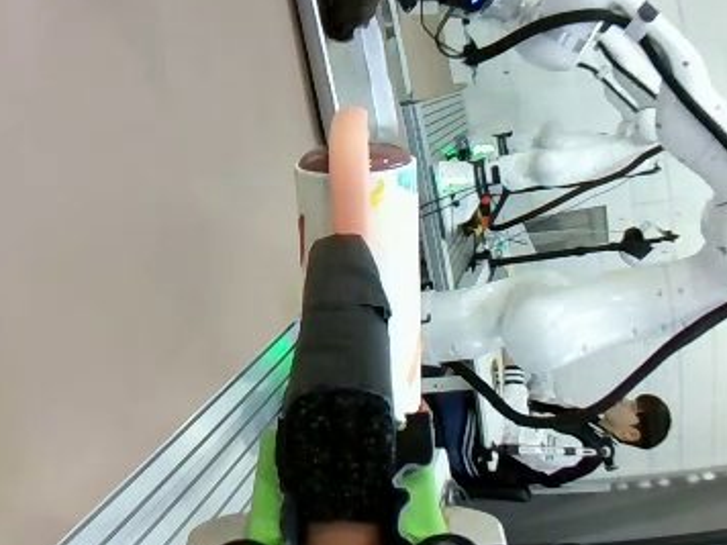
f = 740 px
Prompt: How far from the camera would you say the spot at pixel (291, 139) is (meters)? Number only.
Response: 0.759

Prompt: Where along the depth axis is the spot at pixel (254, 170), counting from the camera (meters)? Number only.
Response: 0.668

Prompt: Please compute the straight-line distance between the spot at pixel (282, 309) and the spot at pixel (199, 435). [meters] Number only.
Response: 0.191

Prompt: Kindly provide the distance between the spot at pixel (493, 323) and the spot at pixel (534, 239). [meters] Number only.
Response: 2.076

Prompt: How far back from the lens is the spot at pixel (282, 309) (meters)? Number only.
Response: 0.698

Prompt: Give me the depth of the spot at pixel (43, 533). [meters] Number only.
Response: 0.367

